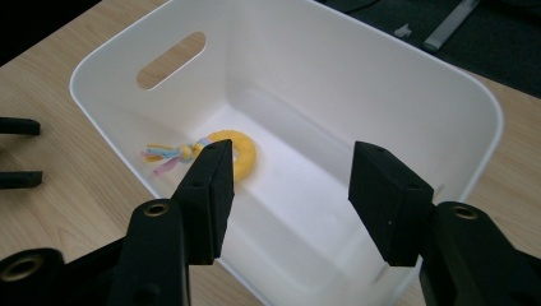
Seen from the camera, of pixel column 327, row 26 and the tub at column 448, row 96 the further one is pixel column 327, row 26.
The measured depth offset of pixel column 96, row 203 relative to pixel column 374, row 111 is 5 centimetres.
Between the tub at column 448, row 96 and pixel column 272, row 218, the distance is 19 centimetres.
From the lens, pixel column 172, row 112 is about 31 centimetres away.
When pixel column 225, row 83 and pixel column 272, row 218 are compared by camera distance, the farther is pixel column 225, row 83.
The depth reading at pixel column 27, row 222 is 31 centimetres.
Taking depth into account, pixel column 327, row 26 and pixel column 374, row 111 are 9 centimetres apart.
